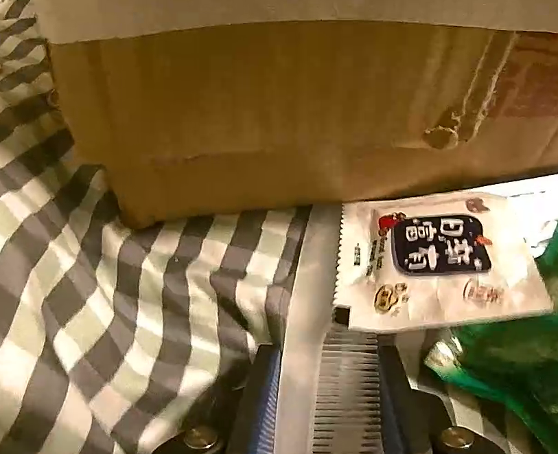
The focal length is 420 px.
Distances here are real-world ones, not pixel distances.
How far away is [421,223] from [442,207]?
1.1 centimetres

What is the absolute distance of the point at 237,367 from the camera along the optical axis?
0.114m

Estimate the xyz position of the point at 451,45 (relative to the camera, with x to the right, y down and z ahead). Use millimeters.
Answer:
(42, -47, 94)

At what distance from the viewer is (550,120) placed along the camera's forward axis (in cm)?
12.4

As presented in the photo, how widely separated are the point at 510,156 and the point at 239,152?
0.325 ft

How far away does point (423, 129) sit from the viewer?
0.390ft

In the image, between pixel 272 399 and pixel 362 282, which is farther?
pixel 362 282

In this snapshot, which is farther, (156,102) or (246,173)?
(246,173)

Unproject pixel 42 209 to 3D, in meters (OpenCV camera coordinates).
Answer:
(-0.074, -0.006, 0.117)

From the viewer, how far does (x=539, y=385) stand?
9.8cm

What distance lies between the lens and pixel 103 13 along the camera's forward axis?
3.01 inches

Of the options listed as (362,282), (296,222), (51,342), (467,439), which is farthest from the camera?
(296,222)

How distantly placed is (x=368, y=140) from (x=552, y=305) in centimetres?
7.3

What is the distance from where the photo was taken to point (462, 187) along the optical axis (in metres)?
0.151

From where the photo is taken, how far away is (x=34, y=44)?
0.170 meters

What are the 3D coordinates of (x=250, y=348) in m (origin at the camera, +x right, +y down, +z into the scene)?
(-0.008, 0.035, 0.118)

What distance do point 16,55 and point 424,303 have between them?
7.85 inches

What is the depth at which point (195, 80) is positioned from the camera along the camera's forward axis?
96 millimetres

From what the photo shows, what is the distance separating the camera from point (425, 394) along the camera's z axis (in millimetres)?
91

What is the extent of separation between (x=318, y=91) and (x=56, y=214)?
89mm

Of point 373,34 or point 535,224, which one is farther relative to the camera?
point 535,224

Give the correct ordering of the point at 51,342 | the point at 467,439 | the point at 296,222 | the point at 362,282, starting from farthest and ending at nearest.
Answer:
the point at 296,222
the point at 362,282
the point at 51,342
the point at 467,439

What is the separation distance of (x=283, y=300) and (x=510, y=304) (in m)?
0.068
